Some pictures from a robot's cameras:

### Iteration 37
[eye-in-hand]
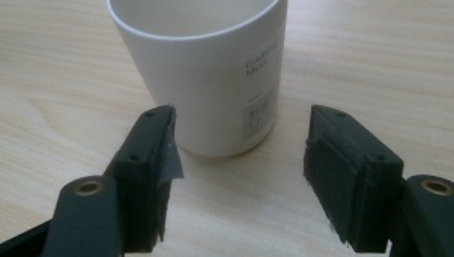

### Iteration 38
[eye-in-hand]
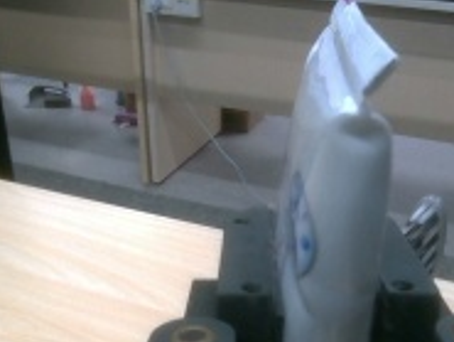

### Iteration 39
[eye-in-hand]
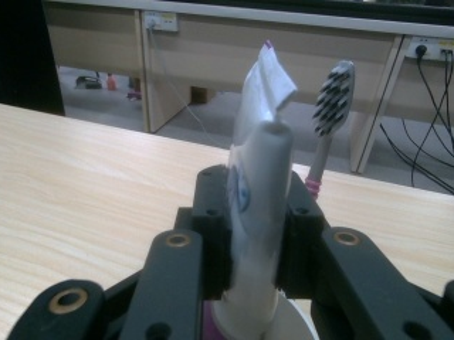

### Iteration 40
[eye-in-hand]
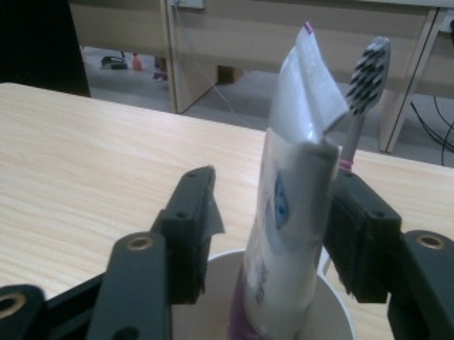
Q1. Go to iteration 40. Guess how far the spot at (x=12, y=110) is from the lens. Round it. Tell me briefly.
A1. 48 cm or so.

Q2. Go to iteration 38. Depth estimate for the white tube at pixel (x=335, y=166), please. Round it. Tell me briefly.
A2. It's about 7 cm away.

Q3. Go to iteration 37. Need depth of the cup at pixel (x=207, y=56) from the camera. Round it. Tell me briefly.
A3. 12 cm from the camera.

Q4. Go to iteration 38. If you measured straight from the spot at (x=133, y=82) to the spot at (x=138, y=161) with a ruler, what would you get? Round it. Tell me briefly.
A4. Around 41 cm.

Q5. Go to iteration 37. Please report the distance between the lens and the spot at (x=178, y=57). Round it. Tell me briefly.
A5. Somewhere near 12 cm.

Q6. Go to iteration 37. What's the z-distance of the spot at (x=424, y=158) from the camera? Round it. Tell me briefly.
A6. 18 cm.

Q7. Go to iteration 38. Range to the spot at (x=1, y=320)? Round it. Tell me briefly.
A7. 37 cm.

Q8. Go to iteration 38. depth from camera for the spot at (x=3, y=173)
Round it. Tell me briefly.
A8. Somewhere near 148 cm.

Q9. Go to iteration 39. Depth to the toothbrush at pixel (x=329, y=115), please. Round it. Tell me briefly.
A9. The camera is 13 cm from the toothbrush at pixel (x=329, y=115).

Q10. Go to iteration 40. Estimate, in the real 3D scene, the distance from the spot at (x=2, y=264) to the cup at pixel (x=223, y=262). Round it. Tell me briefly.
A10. Estimated: 22 cm.

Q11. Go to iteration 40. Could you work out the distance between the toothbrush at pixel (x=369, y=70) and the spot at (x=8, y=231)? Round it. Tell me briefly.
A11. Straight line: 32 cm.

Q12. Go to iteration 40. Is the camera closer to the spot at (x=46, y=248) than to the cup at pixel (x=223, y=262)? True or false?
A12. false

